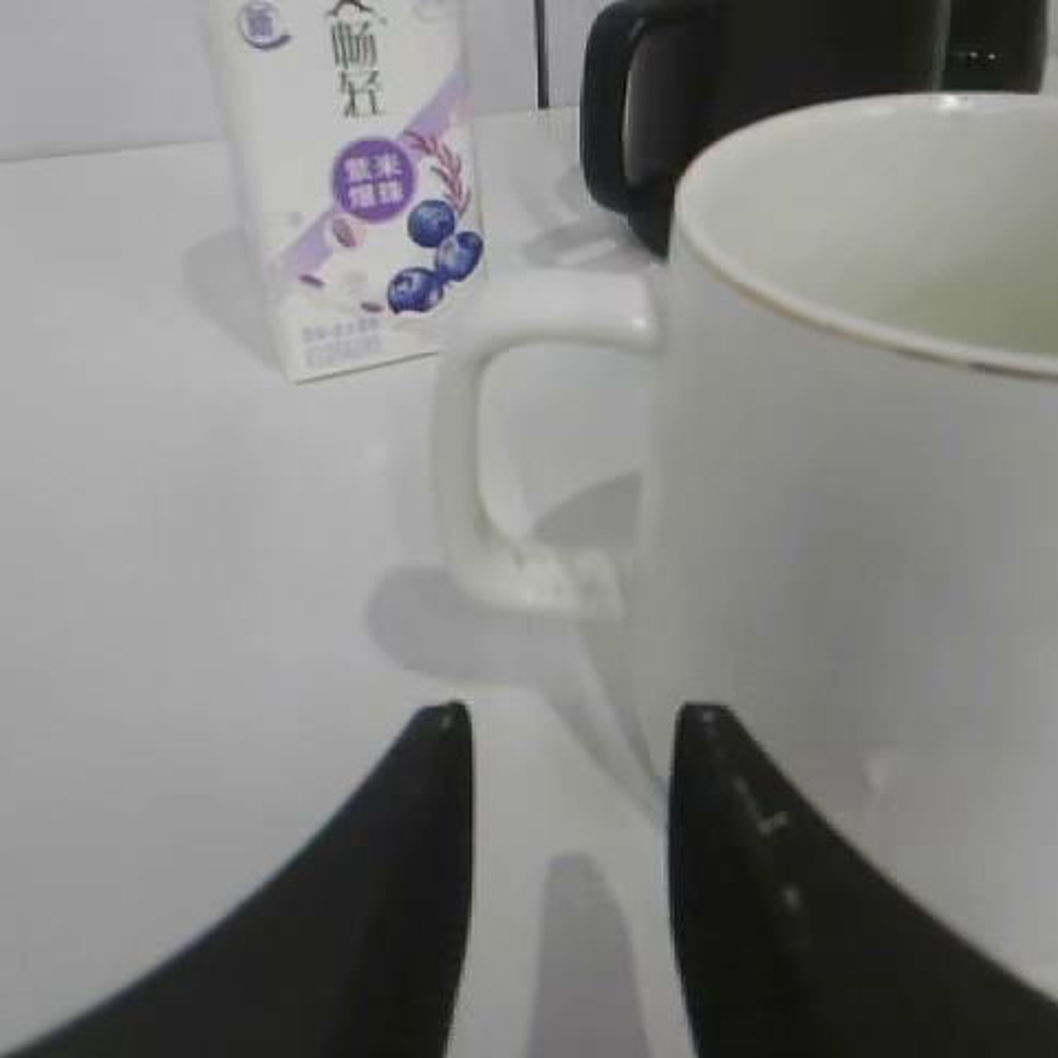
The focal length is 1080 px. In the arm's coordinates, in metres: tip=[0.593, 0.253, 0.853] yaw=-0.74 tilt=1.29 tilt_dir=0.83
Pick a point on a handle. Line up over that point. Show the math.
Handle: at (536, 307)
Spot straight below the gripper: (570, 977)
Offset right in the picture ≈ -0.004 m
Offset up in the picture ≈ 0.048 m
Picture right, in the arm's axes = (cos(yaw), sin(yaw)) = (cos(-0.74), sin(-0.74)) = (0.738, -0.674)
Picture up, in the arm's axes = (-sin(yaw), cos(yaw)) = (0.674, 0.738)
Move = offset right × picture right + offset up × picture up = -0.004 × (0.738, -0.674) + 0.048 × (0.674, 0.738) = (0.029, 0.038) m
Target = tip + move = (0.593, 0.253) + (0.029, 0.038) = (0.622, 0.291) m
Length of the move = √(0.029² + 0.038²) = 0.048 m
Lined up before the move (within 0.02 m)? 0.048 ≥ 0.02, so no
